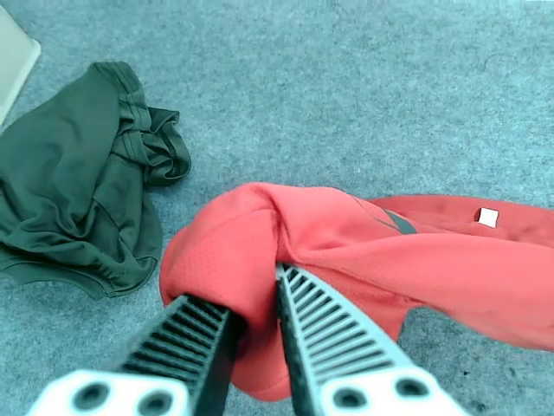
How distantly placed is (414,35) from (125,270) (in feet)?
1.240

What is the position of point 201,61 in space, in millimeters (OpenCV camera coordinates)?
(-84, -164, 435)

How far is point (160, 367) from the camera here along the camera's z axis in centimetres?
8.4

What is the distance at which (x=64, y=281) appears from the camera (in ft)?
1.080

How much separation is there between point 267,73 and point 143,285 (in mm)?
252

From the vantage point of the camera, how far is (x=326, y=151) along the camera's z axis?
387 millimetres

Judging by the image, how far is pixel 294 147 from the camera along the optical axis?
39.1cm

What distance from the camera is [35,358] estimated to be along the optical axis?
0.340 metres

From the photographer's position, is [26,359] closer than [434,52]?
Yes

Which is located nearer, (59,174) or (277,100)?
(59,174)

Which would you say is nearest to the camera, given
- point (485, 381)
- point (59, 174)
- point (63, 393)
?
point (63, 393)

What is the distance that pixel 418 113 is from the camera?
0.394m

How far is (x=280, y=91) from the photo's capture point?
41.4 cm

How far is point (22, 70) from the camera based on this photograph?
440 mm

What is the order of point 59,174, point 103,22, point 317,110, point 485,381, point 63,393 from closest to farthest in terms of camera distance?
1. point 63,393
2. point 485,381
3. point 59,174
4. point 317,110
5. point 103,22

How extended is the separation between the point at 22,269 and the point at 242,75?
0.916 ft

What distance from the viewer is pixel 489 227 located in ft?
1.050

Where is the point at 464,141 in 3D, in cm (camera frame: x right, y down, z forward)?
(18.1, -6.5, 37.9)

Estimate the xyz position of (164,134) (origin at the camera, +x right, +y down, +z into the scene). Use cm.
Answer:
(-11.2, -7.4, 38.8)

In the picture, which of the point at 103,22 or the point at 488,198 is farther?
the point at 103,22

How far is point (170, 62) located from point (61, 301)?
27.0 centimetres

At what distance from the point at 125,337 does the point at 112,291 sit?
4.2 centimetres

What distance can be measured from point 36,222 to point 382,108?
0.339m
